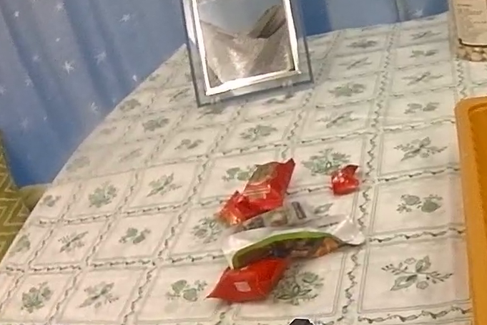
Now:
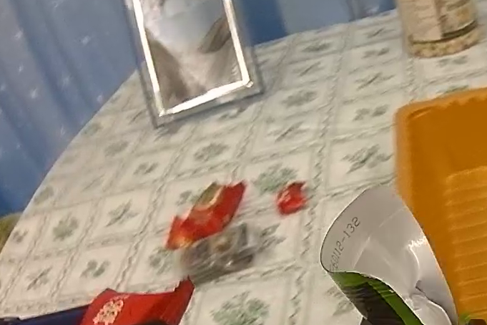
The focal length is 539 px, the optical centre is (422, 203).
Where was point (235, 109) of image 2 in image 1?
[282, 94]
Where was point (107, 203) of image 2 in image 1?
[148, 174]
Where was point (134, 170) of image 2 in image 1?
[177, 145]
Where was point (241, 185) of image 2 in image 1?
[291, 165]
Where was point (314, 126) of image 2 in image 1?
[365, 115]
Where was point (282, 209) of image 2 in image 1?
[335, 190]
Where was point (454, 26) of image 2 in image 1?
out of view
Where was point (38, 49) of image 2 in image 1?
[77, 22]
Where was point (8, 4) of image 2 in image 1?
out of view
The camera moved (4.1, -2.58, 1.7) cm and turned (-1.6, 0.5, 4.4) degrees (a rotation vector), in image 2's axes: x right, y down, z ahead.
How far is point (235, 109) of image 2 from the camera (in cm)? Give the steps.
Match in image 1: (282, 94)
Lens distortion: too large to triangulate
Estimated depth ≈ 68.7 cm
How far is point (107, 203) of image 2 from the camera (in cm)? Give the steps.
Match in image 1: (148, 174)
Lens distortion: too large to triangulate
Estimated depth ≈ 57.5 cm
